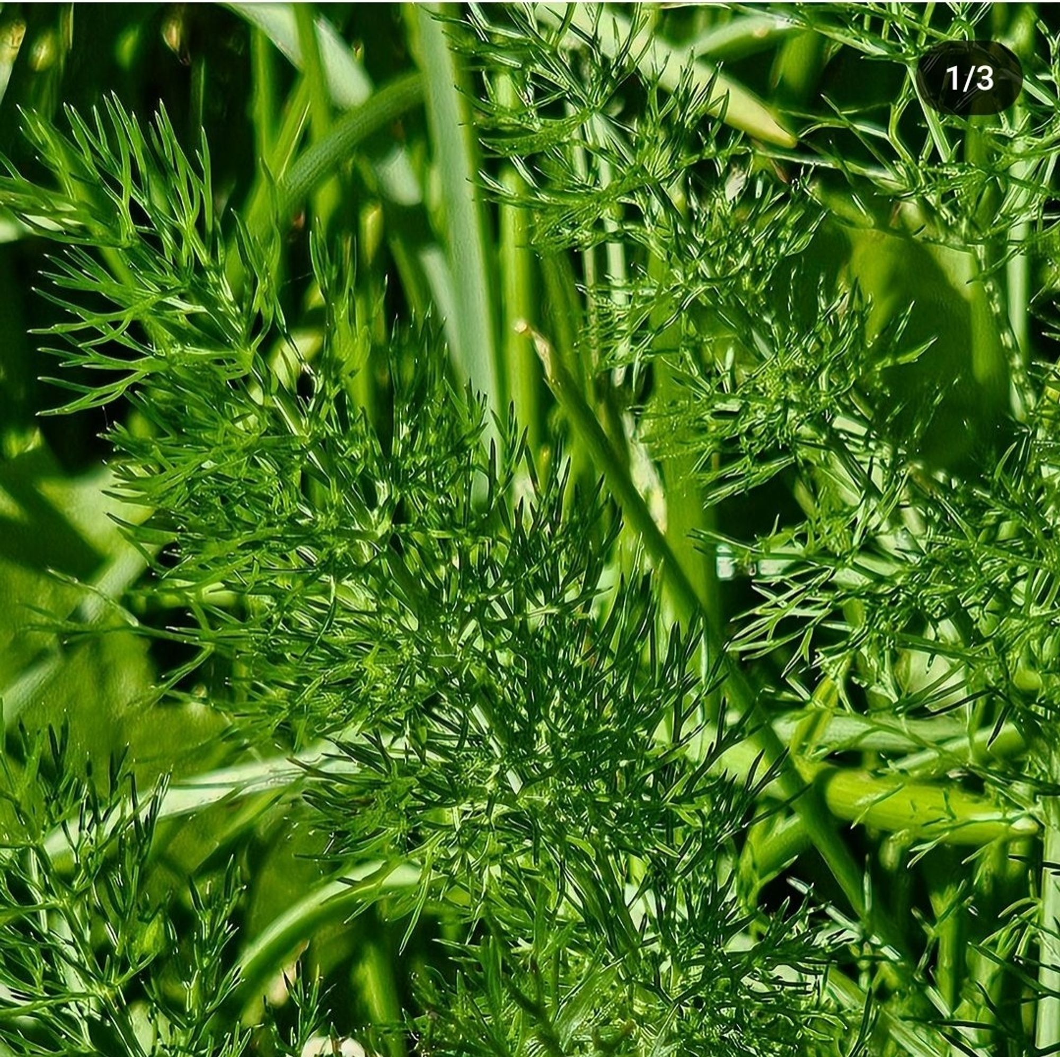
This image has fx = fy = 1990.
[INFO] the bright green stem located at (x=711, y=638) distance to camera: 30.5 cm
